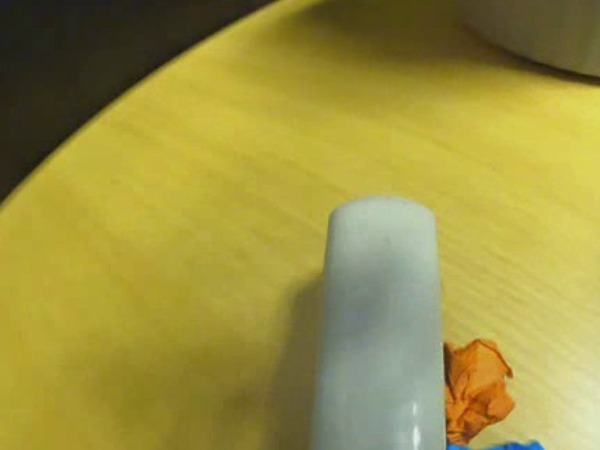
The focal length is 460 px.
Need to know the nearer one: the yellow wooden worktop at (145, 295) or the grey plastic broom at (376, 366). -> The grey plastic broom is closer.
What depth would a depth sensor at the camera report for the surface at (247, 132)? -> Around 10.4 inches.
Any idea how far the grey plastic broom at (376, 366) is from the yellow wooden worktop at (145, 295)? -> Around 5.4 inches.
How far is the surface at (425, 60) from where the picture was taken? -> Roughly 10.9 inches.
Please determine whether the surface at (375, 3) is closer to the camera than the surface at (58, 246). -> No
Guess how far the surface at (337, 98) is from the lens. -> Close to 10.5 inches.
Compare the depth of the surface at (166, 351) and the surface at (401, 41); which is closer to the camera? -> The surface at (166, 351) is in front.
